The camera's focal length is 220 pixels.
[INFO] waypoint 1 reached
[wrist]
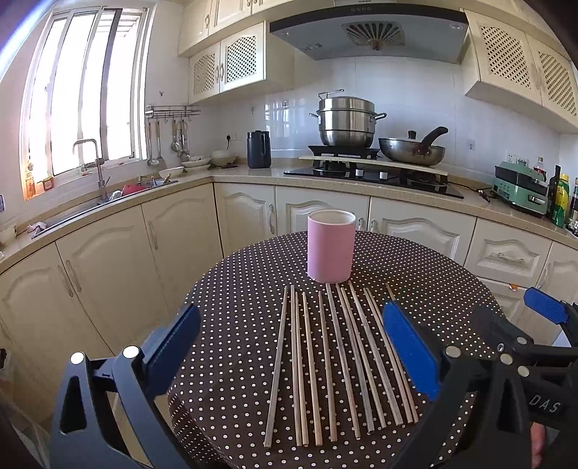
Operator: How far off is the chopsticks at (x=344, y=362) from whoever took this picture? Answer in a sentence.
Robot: Its depth is about 22.5 cm.
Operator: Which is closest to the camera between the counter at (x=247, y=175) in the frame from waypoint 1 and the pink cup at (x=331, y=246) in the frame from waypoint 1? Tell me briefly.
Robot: Closer: the pink cup
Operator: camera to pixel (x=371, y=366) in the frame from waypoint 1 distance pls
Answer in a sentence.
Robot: I'd say 22.0 cm.
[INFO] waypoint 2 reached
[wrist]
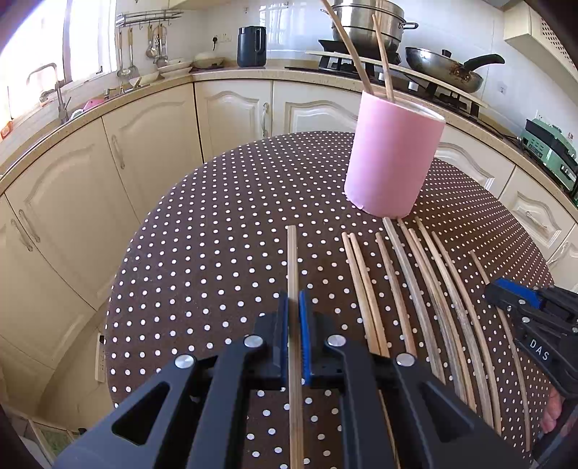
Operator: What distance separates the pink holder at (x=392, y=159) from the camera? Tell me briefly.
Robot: 16.5 cm or so.
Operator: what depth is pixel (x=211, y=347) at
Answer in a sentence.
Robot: That's 11.7 cm.
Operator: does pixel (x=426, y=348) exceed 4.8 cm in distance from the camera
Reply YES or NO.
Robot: YES
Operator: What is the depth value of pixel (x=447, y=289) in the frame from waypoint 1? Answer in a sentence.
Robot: The camera is 33.6 cm from pixel (x=447, y=289) in the frame from waypoint 1.
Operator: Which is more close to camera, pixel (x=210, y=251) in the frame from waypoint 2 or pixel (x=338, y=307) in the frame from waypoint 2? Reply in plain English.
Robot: Pixel (x=338, y=307) in the frame from waypoint 2, by the look of it.
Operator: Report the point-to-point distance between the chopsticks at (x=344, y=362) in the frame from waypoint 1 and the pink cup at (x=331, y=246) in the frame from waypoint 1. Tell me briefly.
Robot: Roughly 18.2 cm in a straight line.
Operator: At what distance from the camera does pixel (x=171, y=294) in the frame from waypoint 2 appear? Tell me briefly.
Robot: Close to 13.8 cm.
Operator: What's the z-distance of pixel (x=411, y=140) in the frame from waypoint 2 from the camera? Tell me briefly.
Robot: 14.6 cm from the camera.
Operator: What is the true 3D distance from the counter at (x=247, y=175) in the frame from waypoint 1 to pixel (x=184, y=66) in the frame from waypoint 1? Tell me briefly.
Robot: Around 121.5 cm.
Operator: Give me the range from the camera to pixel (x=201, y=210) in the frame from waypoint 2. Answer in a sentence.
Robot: Pixel (x=201, y=210) in the frame from waypoint 2 sits about 20.0 cm away.
